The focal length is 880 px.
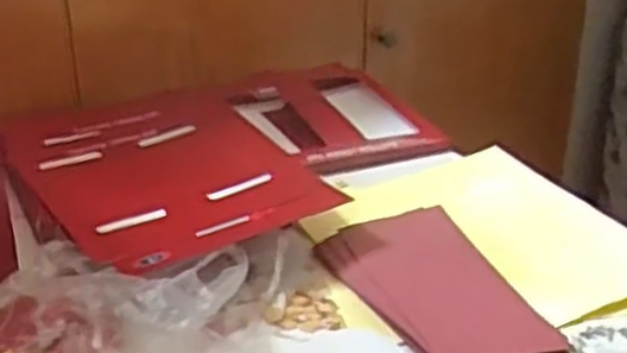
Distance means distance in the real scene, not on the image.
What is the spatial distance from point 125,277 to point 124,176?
0.178 meters

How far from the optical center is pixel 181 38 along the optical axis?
0.987m

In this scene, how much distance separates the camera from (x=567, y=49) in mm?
1384

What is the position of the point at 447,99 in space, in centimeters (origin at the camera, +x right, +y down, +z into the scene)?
(19.6, -11.7, 137.7)

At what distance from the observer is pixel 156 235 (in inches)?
25.66

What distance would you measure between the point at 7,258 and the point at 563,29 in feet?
3.249

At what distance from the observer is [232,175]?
0.734 meters

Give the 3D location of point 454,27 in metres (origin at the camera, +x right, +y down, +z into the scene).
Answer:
(0.204, -0.221, 1.359)

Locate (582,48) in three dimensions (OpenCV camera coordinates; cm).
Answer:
(40.7, -19.9, 144.4)

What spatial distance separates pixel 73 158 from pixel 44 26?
0.155 meters

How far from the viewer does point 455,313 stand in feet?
2.078

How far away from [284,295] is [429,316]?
0.337 feet

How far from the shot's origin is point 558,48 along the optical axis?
1375mm

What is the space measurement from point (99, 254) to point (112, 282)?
42 mm

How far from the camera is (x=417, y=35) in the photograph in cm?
136.9

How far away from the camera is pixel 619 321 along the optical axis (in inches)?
25.28

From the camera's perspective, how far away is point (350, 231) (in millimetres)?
699

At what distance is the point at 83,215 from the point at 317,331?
206mm
